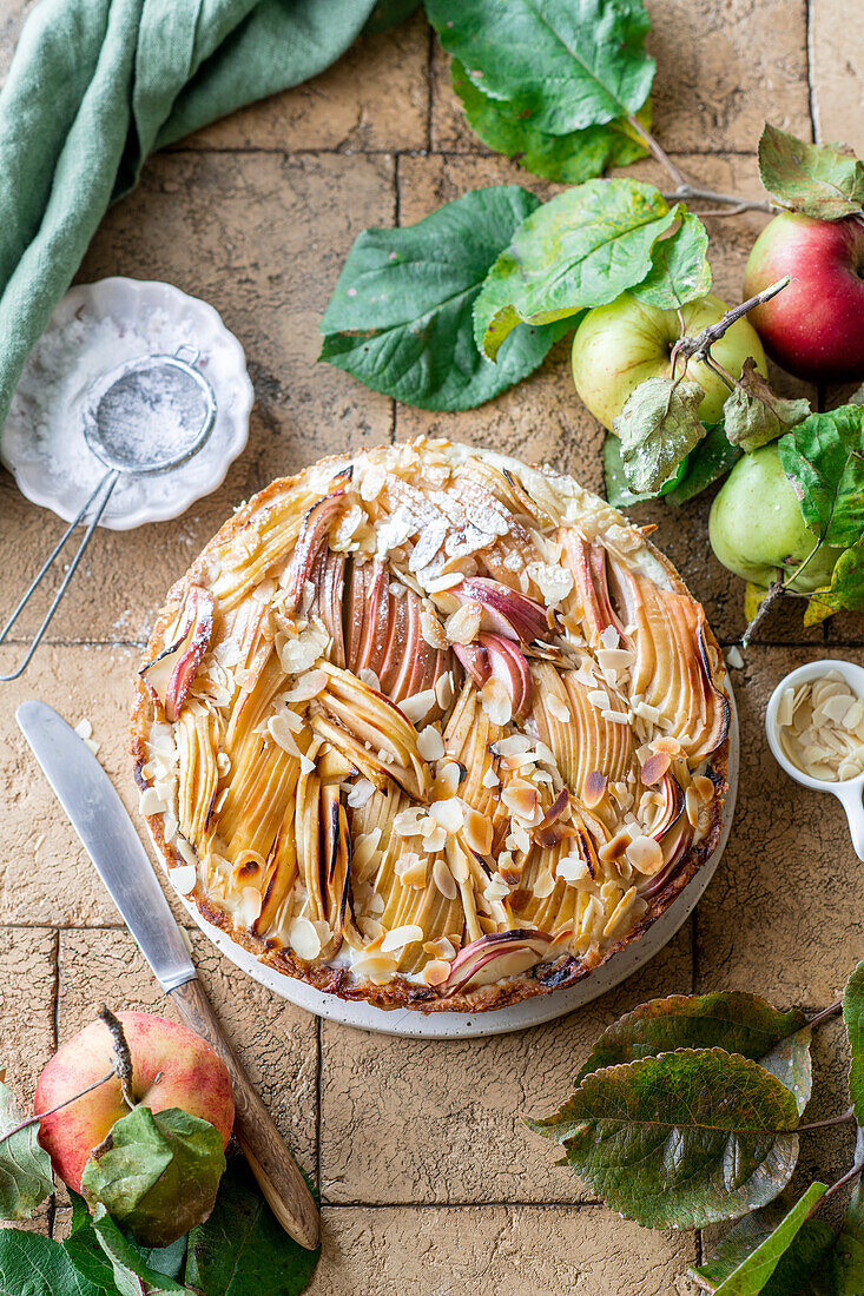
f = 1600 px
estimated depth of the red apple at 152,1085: 55.4 centimeters
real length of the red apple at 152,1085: 6.5 centimeters
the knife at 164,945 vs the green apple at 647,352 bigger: the knife
